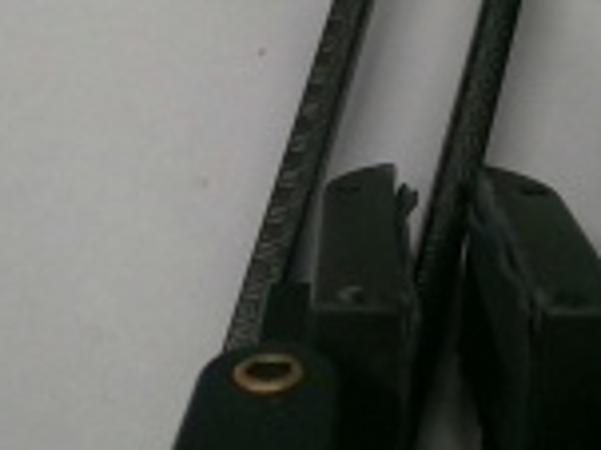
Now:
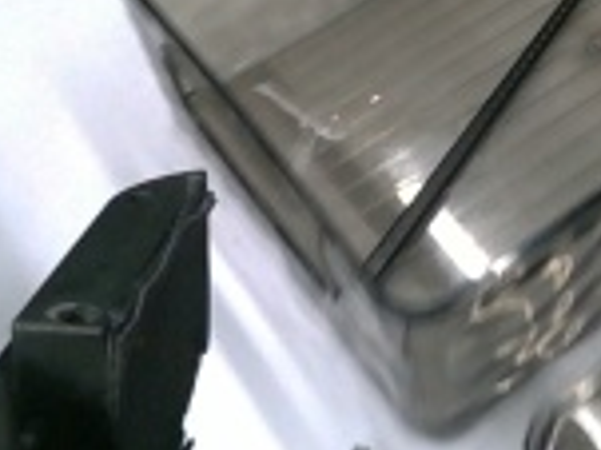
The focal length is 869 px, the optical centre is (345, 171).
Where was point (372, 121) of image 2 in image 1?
out of view
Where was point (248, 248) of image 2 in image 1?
out of view
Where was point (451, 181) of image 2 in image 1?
out of view
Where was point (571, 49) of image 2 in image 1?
out of view
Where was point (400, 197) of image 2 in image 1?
out of view
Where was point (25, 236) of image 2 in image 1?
out of view
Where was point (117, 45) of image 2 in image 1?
out of view
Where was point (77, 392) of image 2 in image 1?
on the gripper
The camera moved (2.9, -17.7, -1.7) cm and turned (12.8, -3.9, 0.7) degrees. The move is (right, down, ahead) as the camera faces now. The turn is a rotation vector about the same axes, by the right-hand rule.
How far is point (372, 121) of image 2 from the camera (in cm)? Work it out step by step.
Match in image 1: out of view, so can't triangulate
Estimated depth ≈ 28.9 cm
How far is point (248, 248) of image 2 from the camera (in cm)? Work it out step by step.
Match in image 1: out of view, so can't triangulate
Estimated depth ≈ 26.8 cm
